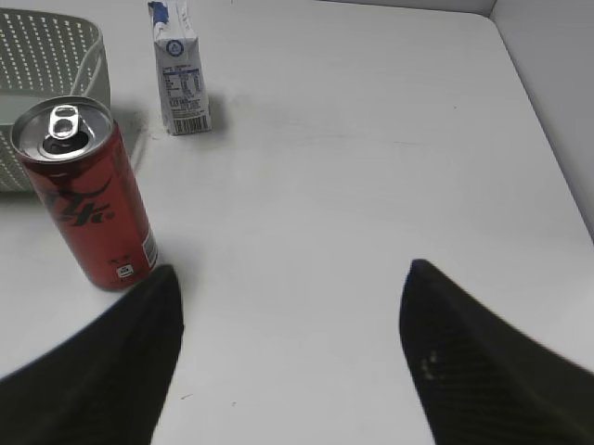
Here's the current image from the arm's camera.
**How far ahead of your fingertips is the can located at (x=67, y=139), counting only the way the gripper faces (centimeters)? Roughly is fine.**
15 cm

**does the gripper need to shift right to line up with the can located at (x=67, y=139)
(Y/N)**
N

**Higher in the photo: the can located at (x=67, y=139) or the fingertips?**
the can located at (x=67, y=139)

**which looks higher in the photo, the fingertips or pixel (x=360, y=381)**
the fingertips

